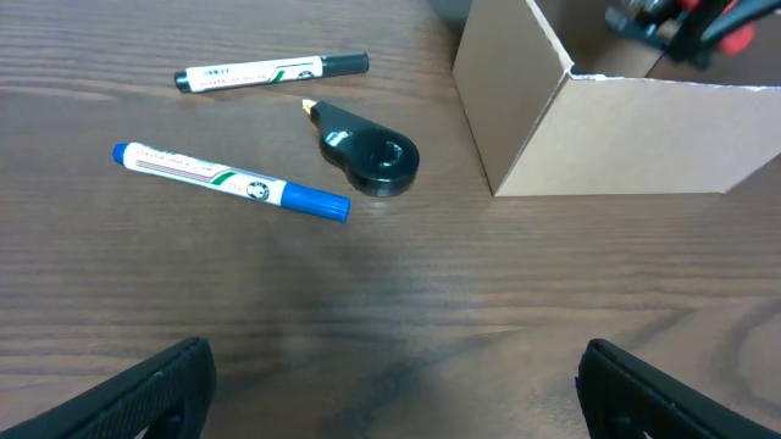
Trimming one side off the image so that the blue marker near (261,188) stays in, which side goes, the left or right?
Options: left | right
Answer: right
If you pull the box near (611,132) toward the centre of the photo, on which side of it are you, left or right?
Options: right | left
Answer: left
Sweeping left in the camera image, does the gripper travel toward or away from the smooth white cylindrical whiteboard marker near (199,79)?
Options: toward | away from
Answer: toward
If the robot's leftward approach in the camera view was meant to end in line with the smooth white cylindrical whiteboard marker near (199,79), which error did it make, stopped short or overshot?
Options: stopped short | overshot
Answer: stopped short
